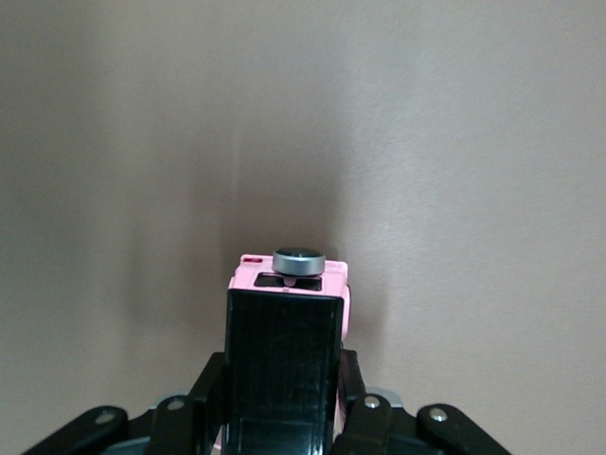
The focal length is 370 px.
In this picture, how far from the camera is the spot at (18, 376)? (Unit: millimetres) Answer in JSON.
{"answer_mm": 192}
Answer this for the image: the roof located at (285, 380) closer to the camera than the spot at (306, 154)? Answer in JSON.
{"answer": true}
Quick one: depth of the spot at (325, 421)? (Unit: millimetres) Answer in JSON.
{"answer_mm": 127}
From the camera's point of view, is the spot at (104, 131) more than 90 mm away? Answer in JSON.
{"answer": true}
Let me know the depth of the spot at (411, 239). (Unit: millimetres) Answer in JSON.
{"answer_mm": 174}
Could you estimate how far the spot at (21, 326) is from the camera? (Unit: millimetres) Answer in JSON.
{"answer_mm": 188}
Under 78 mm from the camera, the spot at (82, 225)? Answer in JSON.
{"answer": false}
